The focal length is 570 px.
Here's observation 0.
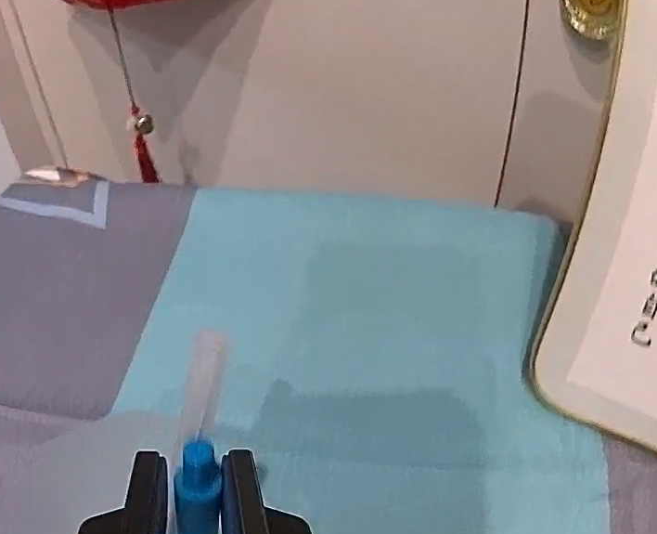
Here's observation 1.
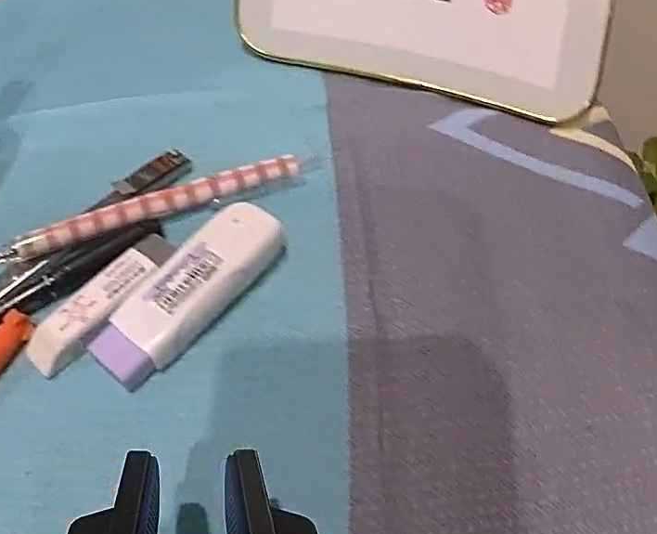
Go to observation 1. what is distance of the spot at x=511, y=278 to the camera approximately 21.3 centimetres
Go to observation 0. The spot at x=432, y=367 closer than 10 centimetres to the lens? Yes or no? no
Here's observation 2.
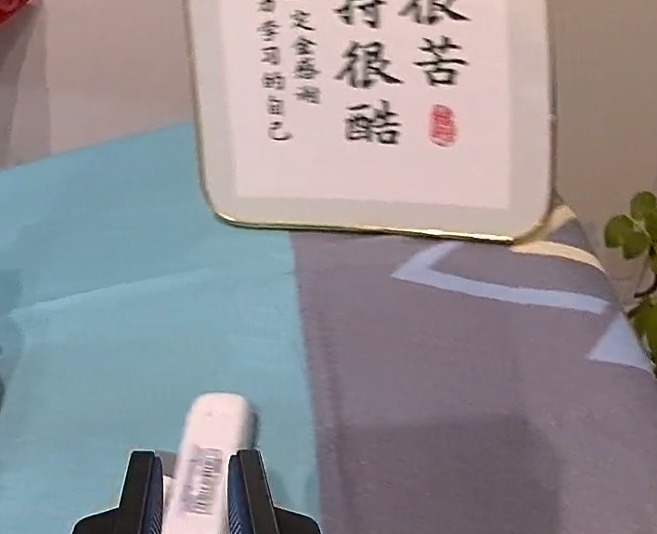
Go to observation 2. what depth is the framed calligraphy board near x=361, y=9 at approximately 27.1 centimetres
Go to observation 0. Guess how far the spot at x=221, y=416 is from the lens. approximately 26.8 centimetres
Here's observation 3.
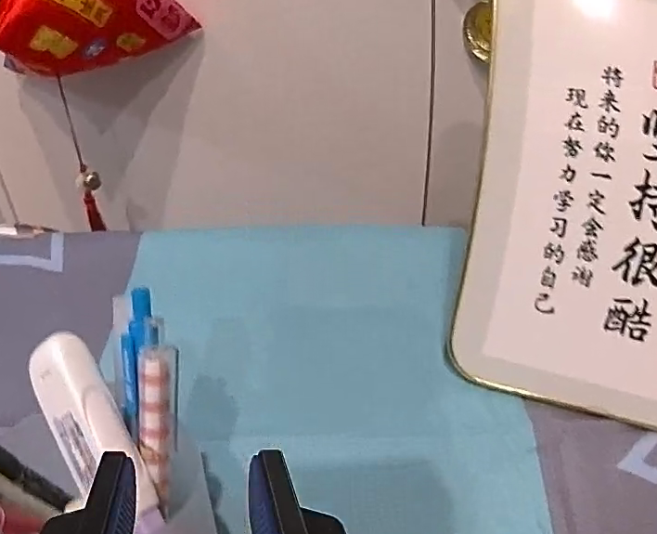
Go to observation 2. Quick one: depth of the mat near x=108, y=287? approximately 30.6 centimetres
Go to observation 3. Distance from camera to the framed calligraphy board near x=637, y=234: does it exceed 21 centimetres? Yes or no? yes
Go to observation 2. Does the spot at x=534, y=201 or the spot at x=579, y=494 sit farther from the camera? the spot at x=534, y=201
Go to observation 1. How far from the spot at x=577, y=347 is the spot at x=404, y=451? approximately 7.9 centimetres
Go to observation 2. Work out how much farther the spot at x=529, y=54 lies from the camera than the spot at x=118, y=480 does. approximately 4.2 centimetres
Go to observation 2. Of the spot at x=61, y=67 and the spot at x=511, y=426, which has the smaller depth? the spot at x=511, y=426
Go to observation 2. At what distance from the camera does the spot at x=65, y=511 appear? approximately 20.5 centimetres
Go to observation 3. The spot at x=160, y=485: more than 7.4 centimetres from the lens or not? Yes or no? yes
